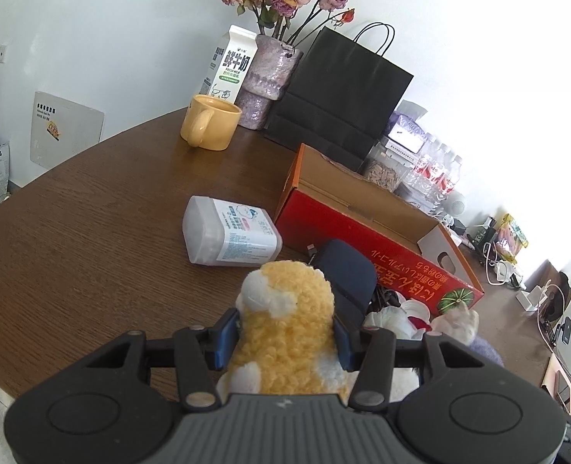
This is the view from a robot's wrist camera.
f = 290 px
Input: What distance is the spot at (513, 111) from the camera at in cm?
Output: 66.7 cm.
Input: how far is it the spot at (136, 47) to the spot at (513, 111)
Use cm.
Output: 123.1 cm.
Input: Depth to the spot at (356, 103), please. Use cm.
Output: 64.2 cm.
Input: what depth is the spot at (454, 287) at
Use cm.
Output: 34.8 cm.
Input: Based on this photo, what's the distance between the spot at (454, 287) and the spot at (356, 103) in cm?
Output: 49.4 cm.
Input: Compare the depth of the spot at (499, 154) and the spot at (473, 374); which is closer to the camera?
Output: The spot at (473, 374).
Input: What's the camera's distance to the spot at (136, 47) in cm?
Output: 67.4 cm.
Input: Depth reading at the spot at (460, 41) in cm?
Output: 59.5 cm.
